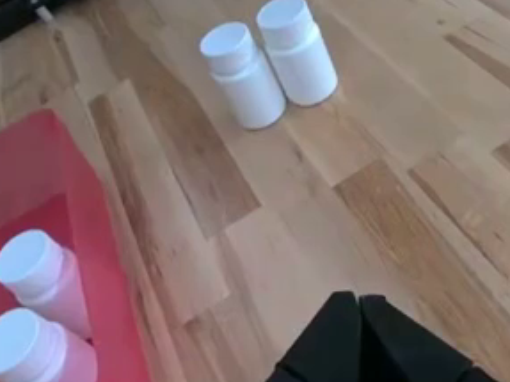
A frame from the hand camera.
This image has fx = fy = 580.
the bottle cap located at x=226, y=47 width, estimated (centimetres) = 3.3
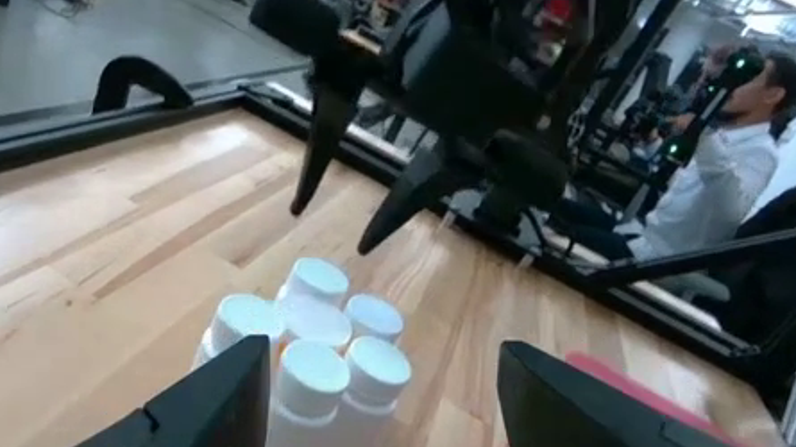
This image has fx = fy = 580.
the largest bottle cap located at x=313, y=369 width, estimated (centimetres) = 3.2
